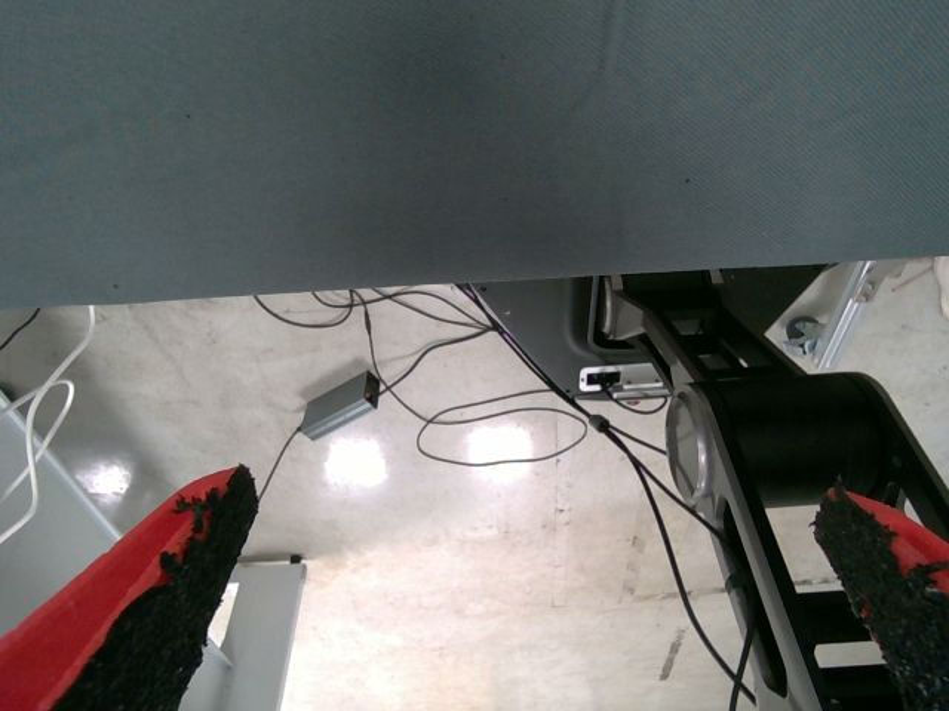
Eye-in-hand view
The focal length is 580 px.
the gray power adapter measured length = 19cm
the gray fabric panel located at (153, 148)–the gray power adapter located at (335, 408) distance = 105cm
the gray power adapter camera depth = 118cm
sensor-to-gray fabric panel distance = 17cm
